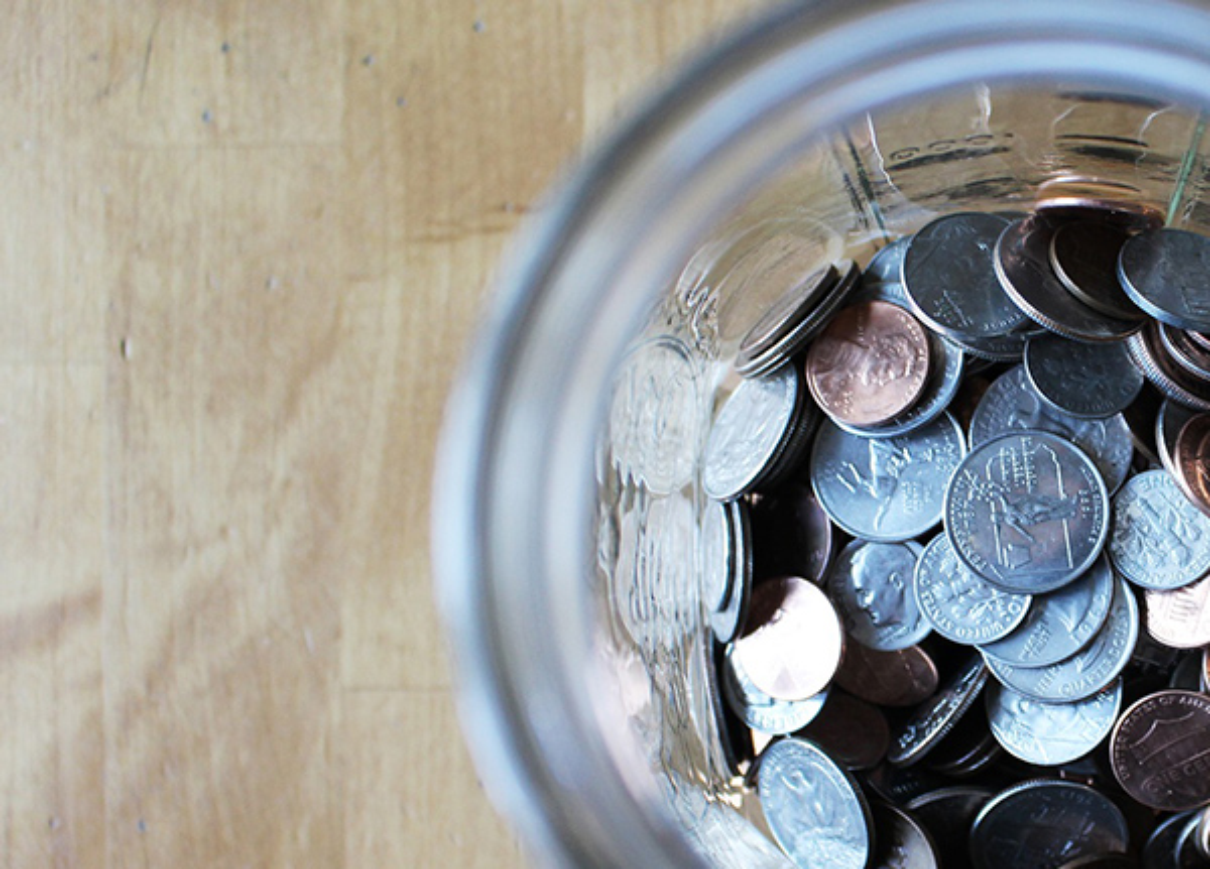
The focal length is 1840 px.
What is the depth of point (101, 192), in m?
0.33
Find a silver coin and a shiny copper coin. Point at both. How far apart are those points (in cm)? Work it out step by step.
Silver coin: at (1039, 416), depth ~ 27.1 cm
Shiny copper coin: at (870, 363), depth ~ 27.0 cm
Difference across the image ~ 2.6 cm
Depth difference = 27.1 - 27.0 = 0.1 cm
Total distance = sqrt(difference across the image**2 + depth difference**2) = sqrt(2.6**2 + 0.1**2) = 2.6 cm
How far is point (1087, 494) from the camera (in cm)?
26.7
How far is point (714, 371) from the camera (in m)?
0.28
